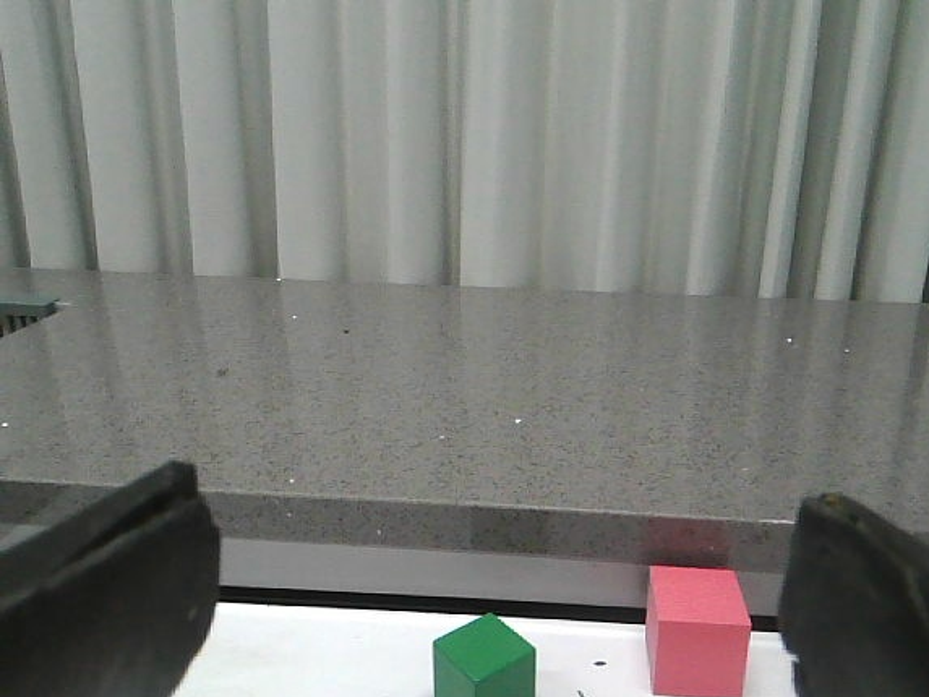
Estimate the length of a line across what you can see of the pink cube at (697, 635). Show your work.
Actual size ≈ 8.3 cm
Opposite edges: (694, 696), (701, 569)
Size in pixels = √((701 − 694)² + (696 − 569)²) = 127 px
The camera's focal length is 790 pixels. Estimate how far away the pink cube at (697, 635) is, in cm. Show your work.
Depth = focal length × actual size / size in pixels = 790 × 8.3 / 127 = 51.6 cm
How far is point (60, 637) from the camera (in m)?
0.071
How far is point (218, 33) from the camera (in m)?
1.120
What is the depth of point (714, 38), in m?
1.048
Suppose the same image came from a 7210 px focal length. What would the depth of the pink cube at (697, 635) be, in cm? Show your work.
Depth = focal length × actual size / size in pixels = 7210 × 8.3 / 127 = 471.2 cm
